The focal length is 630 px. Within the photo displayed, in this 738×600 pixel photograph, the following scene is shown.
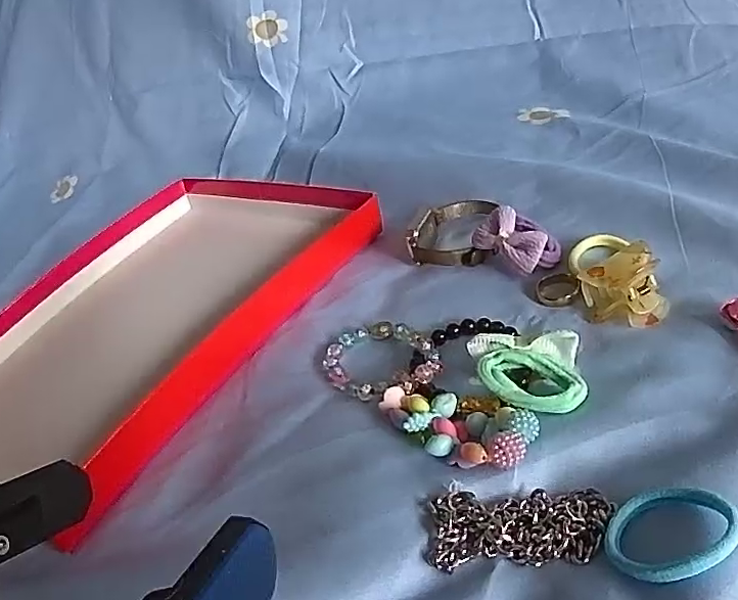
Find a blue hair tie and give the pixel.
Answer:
(674, 536)

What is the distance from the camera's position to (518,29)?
0.57 m

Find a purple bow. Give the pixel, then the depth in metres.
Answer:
(526, 245), 0.323 metres

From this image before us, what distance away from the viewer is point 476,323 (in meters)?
0.30

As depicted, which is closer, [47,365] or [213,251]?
[47,365]

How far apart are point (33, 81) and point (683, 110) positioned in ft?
2.72

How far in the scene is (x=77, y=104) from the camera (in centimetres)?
75.1

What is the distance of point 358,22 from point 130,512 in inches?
21.31

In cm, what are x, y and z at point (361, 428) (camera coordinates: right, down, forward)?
(-0.4, 5.2, 25.6)

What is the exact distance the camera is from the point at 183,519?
9.53 inches

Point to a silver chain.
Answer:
(518,527)

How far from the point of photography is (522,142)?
46.7 cm

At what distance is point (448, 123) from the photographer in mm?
535

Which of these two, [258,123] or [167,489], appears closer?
[167,489]

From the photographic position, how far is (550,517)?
18.8cm

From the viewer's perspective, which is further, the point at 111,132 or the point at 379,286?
the point at 111,132

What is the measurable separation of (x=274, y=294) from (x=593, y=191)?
198 mm

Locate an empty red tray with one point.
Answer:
(280, 312)

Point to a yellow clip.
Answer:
(615, 276)

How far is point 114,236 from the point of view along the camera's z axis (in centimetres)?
48.0

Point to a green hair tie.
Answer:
(529, 378)

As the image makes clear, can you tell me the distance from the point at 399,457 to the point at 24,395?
27.2 centimetres

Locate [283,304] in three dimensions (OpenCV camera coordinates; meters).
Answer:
(-0.048, 0.002, 0.352)
